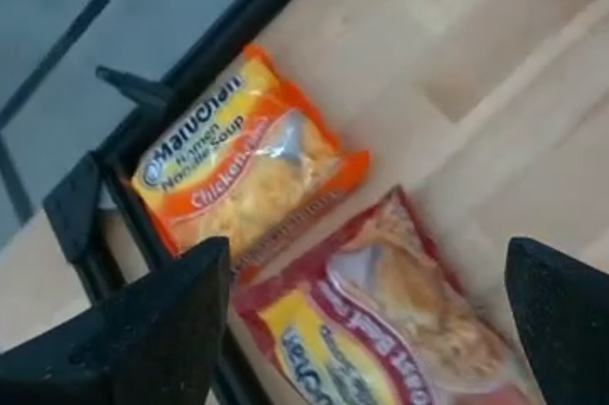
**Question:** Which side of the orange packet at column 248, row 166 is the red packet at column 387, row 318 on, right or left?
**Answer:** right

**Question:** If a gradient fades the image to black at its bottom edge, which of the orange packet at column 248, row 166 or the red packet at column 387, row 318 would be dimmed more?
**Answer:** the red packet

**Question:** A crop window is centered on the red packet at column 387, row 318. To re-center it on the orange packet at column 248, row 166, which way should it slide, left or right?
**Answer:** left

